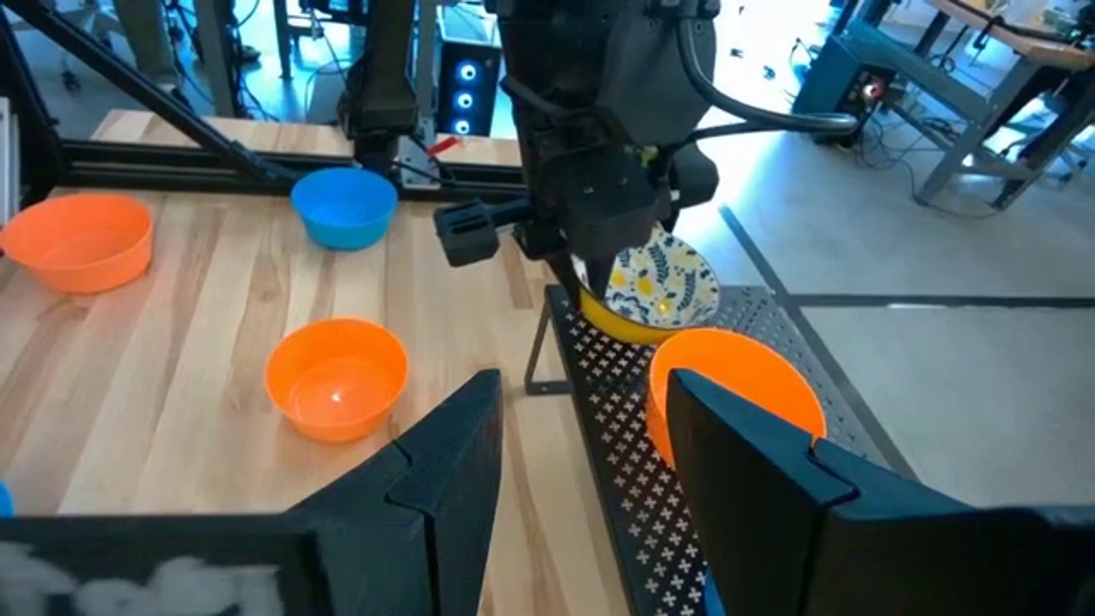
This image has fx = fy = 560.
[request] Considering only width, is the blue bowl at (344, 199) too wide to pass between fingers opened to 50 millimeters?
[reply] yes
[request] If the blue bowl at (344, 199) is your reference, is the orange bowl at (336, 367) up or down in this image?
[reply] down
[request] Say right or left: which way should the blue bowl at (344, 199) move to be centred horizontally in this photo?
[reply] right
